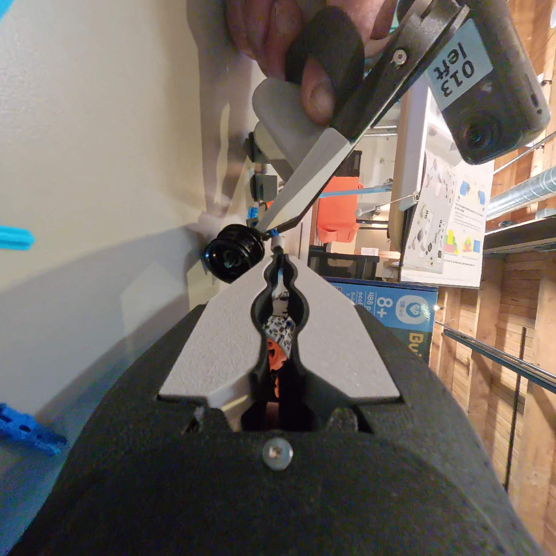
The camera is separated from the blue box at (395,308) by 37.4 centimetres.
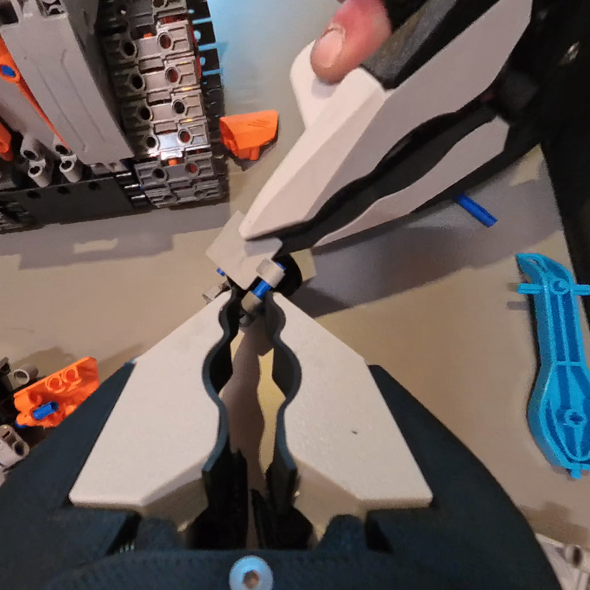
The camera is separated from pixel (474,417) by 15.8 centimetres.
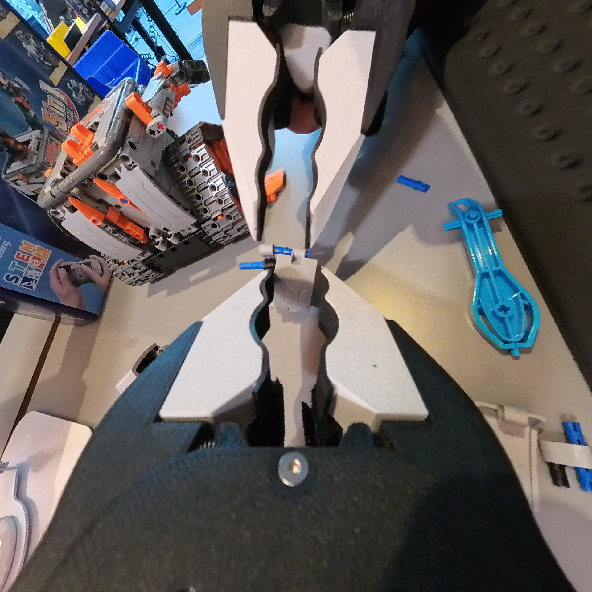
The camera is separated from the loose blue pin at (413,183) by 17.6 centimetres.
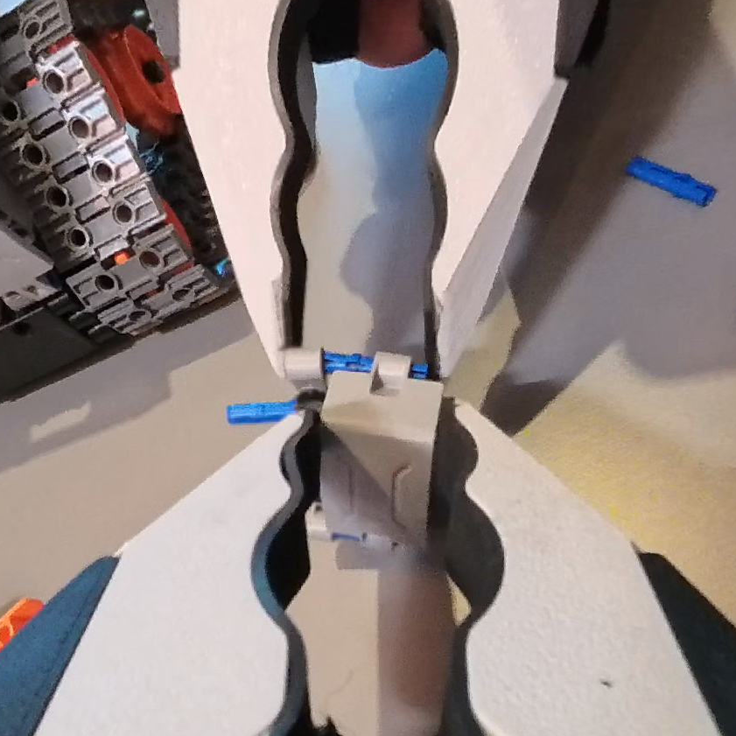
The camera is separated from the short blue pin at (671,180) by 19.0 centimetres.
